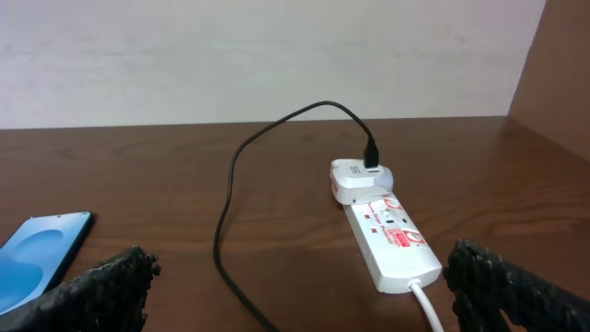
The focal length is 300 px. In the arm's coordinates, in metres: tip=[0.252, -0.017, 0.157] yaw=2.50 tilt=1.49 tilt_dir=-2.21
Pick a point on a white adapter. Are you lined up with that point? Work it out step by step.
White adapter: at (362, 177)
Going straight down, the gripper lands: below the image
Offset right in the image: about 0.078 m
Offset up in the image: about 0.229 m
Image right, in the arm's axes = (cos(yaw), sin(yaw)) = (cos(2.50), sin(2.50)) = (-0.801, 0.598)
Image up, in the arm's axes = (-sin(yaw), cos(yaw)) = (-0.598, -0.801)
Move = offset right * image right + offset up * image up = 0.078 * (-0.801, 0.598) + 0.229 * (-0.598, -0.801) = (-0.199, -0.137) m
New position = tip + move = (0.252, -0.017) + (-0.199, -0.137) = (0.053, -0.154) m
Length of the move = sqrt((-0.199)^2 + (-0.137)^2) = 0.242 m
Lined up (within 0.02 m)? 0.242 >= 0.02, so no
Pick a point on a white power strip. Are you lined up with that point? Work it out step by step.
White power strip: at (392, 234)
Going straight down, the gripper lands: below the image
Offset right in the image: about 0.101 m
Offset up in the image: about 0.172 m
Image right, in the arm's axes = (cos(yaw), sin(yaw)) = (cos(2.50), sin(2.50)) = (-0.801, 0.598)
Image up, in the arm's axes = (-sin(yaw), cos(yaw)) = (-0.598, -0.801)
Move = offset right * image right + offset up * image up = 0.101 * (-0.801, 0.598) + 0.172 * (-0.598, -0.801) = (-0.184, -0.077) m
New position = tip + move = (0.252, -0.017) + (-0.184, -0.077) = (0.068, -0.094) m
Length of the move = sqrt((-0.184)^2 + (-0.077)^2) = 0.199 m
Lined up (within 0.02 m)? 0.199 >= 0.02, so no
